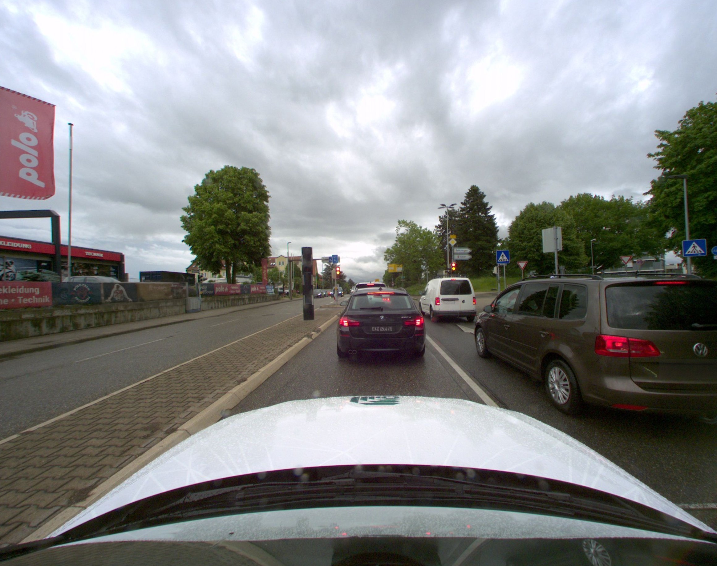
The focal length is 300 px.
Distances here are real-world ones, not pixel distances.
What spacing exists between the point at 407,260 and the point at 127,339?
161ft

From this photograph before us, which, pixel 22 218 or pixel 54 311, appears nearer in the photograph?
pixel 54 311

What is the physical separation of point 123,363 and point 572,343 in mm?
8247

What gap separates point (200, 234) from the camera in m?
34.9

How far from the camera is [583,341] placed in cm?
309

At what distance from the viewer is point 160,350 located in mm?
7977

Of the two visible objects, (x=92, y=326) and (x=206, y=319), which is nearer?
(x=92, y=326)

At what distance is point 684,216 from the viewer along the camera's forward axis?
2334 cm

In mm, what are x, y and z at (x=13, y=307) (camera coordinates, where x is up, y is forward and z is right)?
(-859, 11080, -12133)

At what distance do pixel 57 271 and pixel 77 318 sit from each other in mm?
22480

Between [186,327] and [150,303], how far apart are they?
5684mm

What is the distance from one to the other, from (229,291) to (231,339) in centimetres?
2026

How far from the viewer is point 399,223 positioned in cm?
5529

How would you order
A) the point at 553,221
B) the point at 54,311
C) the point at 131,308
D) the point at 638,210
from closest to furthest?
the point at 54,311, the point at 131,308, the point at 553,221, the point at 638,210

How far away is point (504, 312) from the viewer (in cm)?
549

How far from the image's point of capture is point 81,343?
10.7 m

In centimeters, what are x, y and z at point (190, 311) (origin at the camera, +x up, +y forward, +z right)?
(-187, 2071, -1127)

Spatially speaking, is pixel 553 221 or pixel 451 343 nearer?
pixel 451 343

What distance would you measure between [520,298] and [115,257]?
43.4 m

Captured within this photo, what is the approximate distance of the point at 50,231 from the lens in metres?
28.8

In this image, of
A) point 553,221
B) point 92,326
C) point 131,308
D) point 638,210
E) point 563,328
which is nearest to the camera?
point 563,328

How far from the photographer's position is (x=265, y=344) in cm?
729

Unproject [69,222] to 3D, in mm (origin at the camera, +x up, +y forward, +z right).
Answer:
(2674, 13923, -12882)
